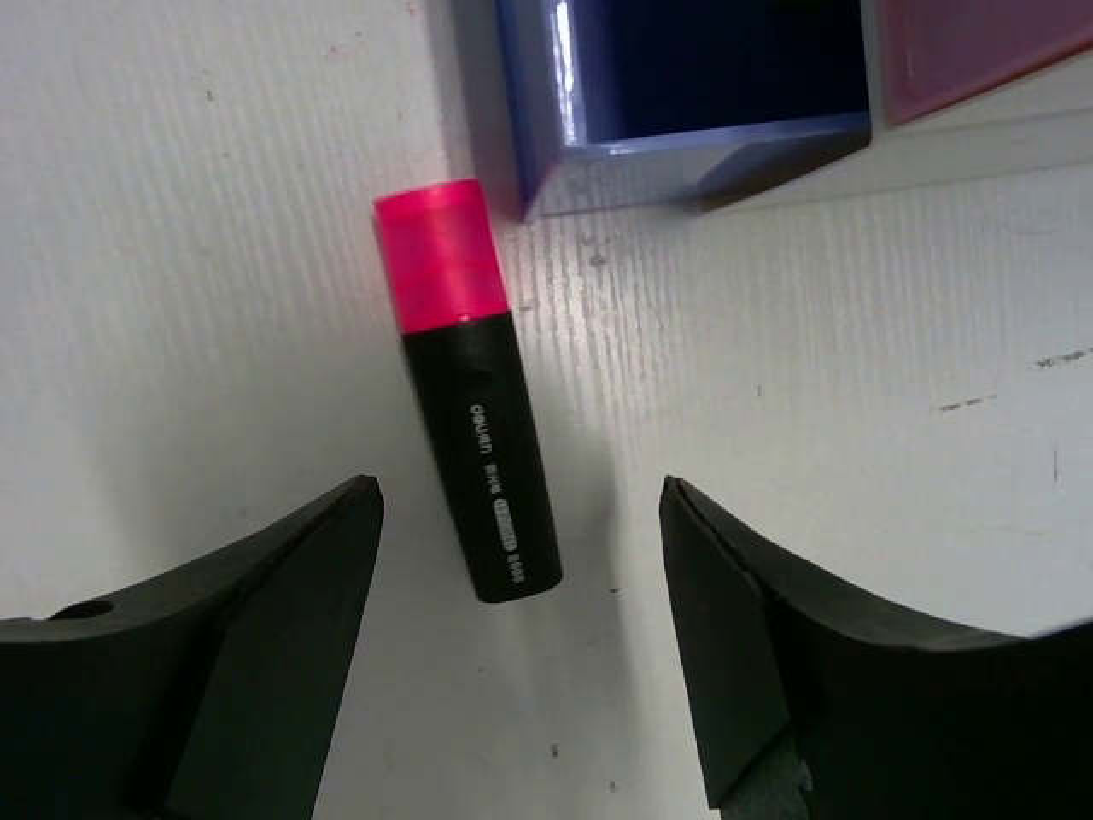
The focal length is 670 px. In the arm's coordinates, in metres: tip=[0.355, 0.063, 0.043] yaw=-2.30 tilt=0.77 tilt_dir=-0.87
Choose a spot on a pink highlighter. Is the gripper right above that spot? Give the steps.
Pink highlighter: at (453, 311)
Where the gripper would land: (511, 477)
Offset right in the picture ≈ -0.013 m
Offset up in the picture ≈ 0.040 m
Picture right, in the arm's axes = (cos(yaw), sin(yaw)) = (cos(-2.30), sin(-2.30)) = (-0.666, -0.746)
Picture up, in the arm's axes = (-sin(yaw), cos(yaw)) = (0.746, -0.666)
Move = offset right × picture right + offset up × picture up = -0.013 × (-0.666, -0.746) + 0.040 × (0.746, -0.666) = (0.038, -0.017) m
New position = tip + move = (0.355, 0.063) + (0.038, -0.017) = (0.393, 0.046) m
Length of the move = √(0.038² + (-0.017)²) = 0.042 m
Lined up (within 0.02 m)? 0.042 ≥ 0.02, so no
